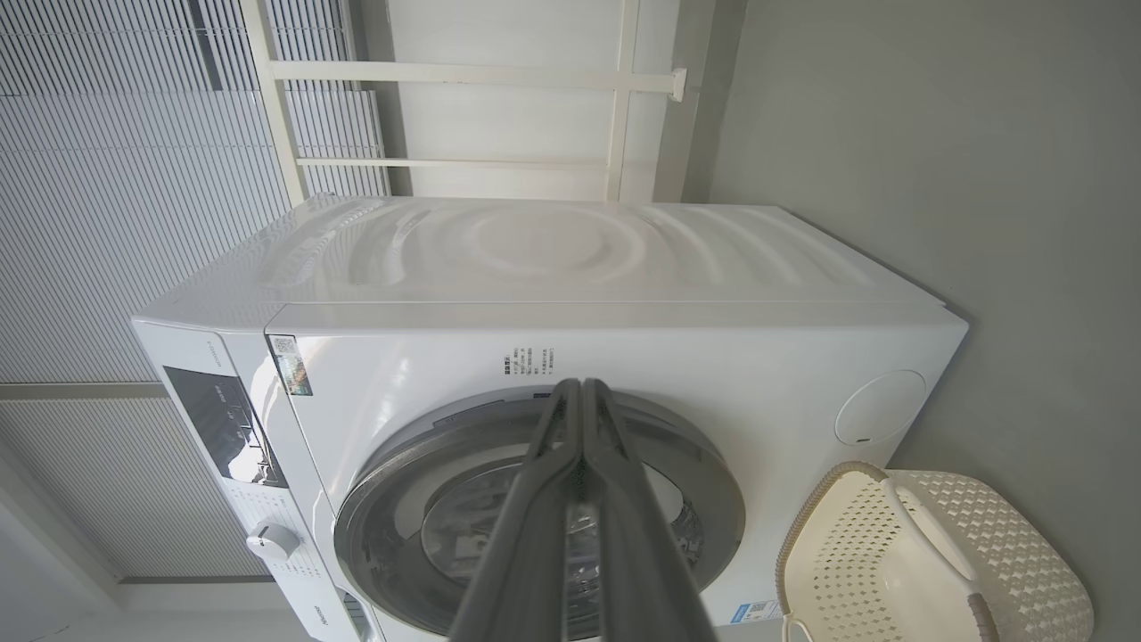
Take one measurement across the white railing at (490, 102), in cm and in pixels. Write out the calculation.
Physical size ≈ 89.7 cm
Edge pixels: (264, 102), (628, 102)
Size in the image = 628 - 264 = 364 px
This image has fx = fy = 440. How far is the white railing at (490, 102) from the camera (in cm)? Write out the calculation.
Distance = focal length * physical size / size in the image = 440 * 89.7 / 364 = 108.4 cm
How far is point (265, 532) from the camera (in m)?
0.52
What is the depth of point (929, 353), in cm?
45.4
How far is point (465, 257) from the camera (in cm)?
52.8
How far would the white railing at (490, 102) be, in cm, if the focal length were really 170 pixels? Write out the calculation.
Distance = focal length * physical size / size in the image = 170 * 89.7 / 364 = 41.9 cm
